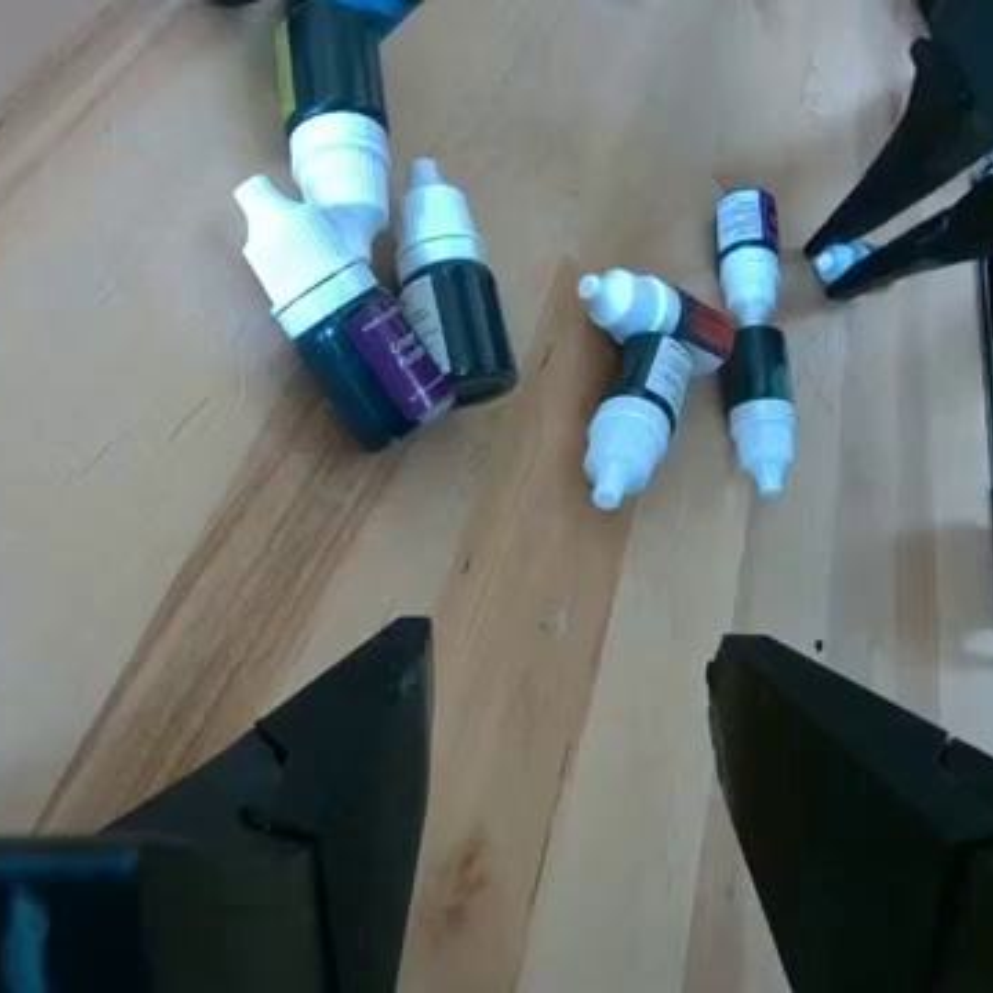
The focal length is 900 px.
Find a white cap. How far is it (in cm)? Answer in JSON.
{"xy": [340, 155], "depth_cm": 12.5}
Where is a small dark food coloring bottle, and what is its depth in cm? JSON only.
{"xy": [757, 370], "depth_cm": 19.0}
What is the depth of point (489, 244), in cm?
15.8
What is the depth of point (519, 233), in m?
0.165
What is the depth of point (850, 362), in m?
0.252
